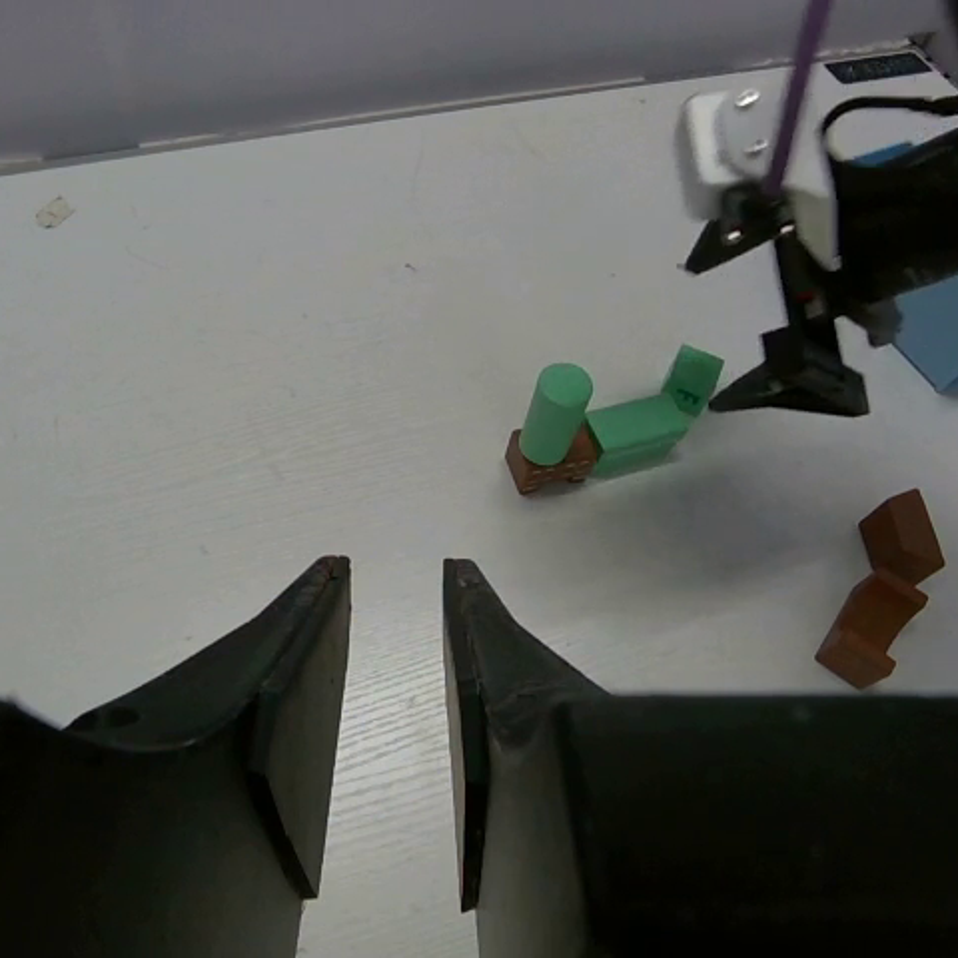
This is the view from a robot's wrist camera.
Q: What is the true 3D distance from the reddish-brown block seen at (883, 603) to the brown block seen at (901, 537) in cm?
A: Straight line: 4.2 cm.
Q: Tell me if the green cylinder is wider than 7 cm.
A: no
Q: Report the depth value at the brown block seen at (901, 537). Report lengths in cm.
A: Approximately 44.9 cm.
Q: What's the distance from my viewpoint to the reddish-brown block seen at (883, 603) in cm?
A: Roughly 43.6 cm.
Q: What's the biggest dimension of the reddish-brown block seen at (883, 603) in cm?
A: It's about 6.4 cm long.
